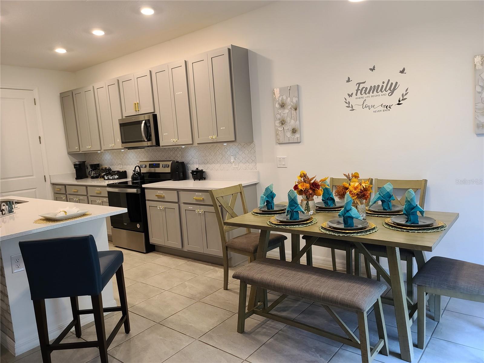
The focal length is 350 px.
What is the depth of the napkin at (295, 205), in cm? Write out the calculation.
Edges: (288, 192), (299, 219)
Real span ≈ 22.4 cm
Span in pixels = √((299 − 288)² + (219 − 192)²) = 29 px
Distance from the camera = focal length × real span ÷ span in pixels = 350 × 22.4 ÷ 29 = 270.3 cm
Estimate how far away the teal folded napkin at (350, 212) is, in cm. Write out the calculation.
Edges: (347, 193), (361, 220)
Real span ≈ 20.6 cm
Span in pixels = √((361 − 347)² + (220 − 193)²) = 30 px
Distance from the camera = focal length × real span ÷ span in pixels = 350 × 20.6 ÷ 30 = 240.3 cm
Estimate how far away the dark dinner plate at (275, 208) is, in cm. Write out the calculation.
Edges: (259, 210), (287, 206)
Real span ≈ 24.8 cm
Span in pixels = √((287 − 259)² + (210 − 206)²) = 28 px
Distance from the camera = focal length × real span ÷ span in pixels = 350 × 24.8 ÷ 28 = 310.0 cm
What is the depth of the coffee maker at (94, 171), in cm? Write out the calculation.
Edges: (94, 163), (94, 178)
Real span ≈ 27.3 cm
Span in pixels = 178 − 163 = 15 px
Distance from the camera = focal length × real span ÷ span in pixels = 350 × 27.3 ÷ 15 = 637.0 cm
